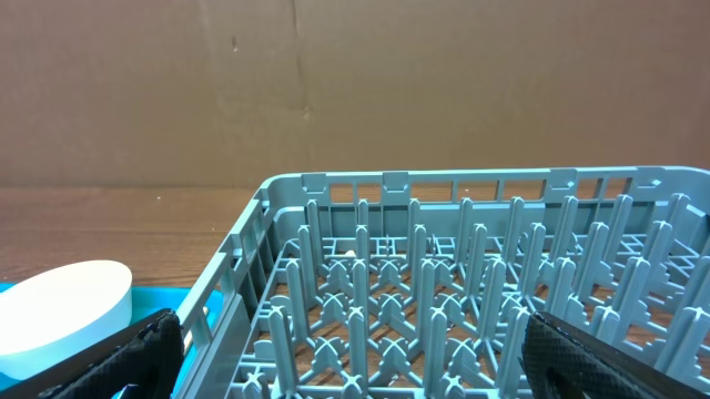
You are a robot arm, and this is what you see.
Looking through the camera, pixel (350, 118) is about 59 centimeters away.
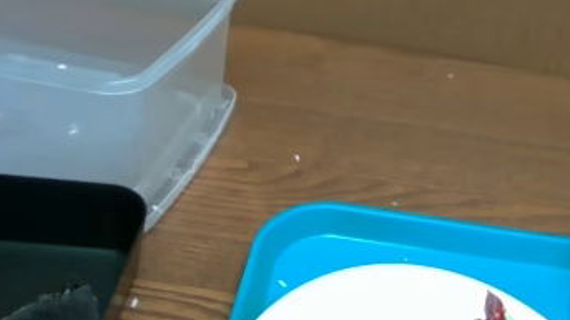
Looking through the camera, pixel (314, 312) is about 28 centimeters away.
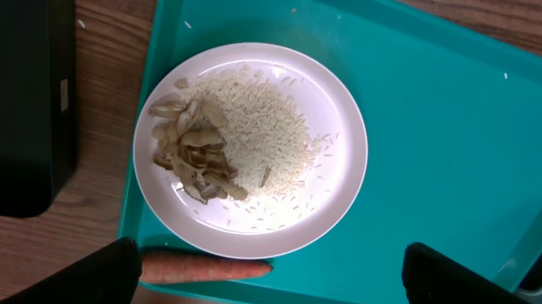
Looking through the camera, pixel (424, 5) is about 23 centimeters away.
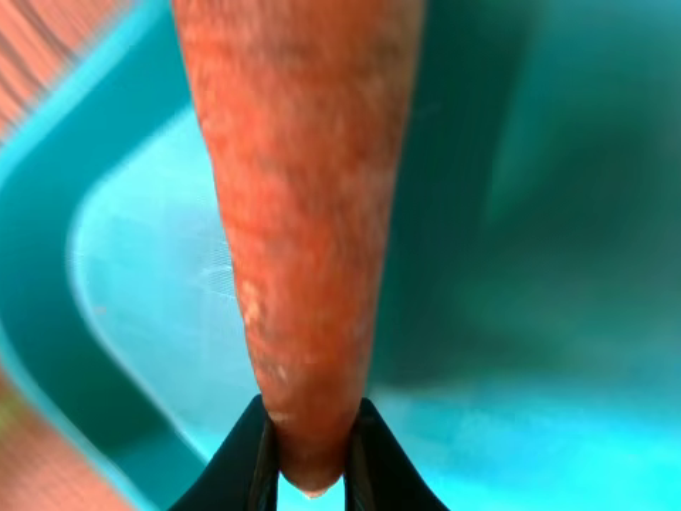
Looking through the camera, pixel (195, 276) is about 10 centimeters away.
